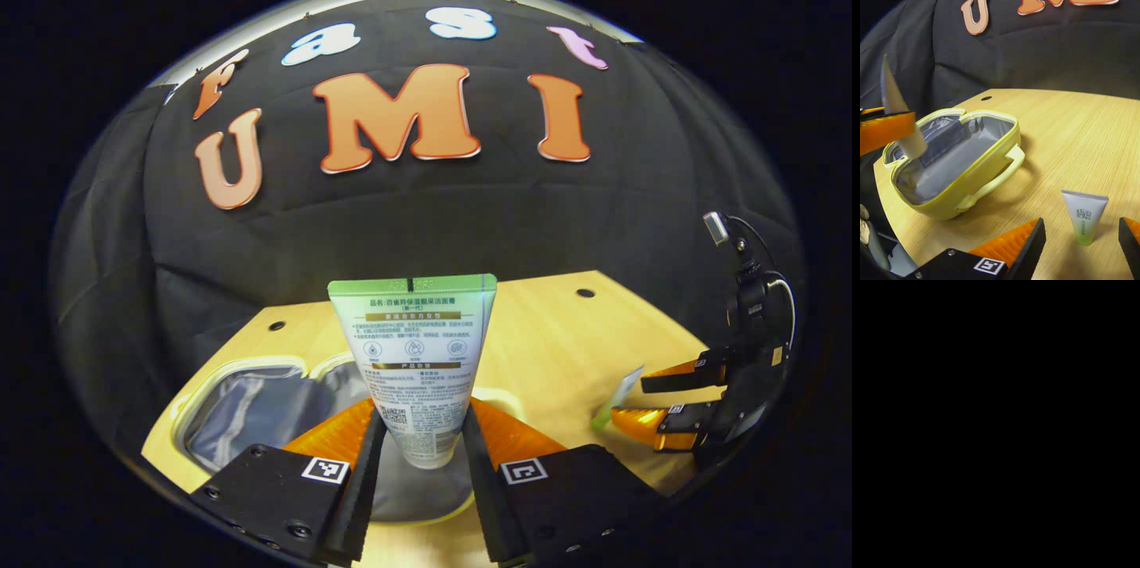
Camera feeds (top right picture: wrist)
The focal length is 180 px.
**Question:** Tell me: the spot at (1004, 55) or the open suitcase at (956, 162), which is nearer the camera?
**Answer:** The open suitcase at (956, 162)

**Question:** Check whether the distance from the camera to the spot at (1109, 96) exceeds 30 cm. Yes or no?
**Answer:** Yes

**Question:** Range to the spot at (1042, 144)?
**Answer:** 39 cm

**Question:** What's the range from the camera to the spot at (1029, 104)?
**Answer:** 61 cm

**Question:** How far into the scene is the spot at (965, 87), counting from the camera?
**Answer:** 106 cm

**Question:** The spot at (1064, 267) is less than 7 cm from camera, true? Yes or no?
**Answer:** No

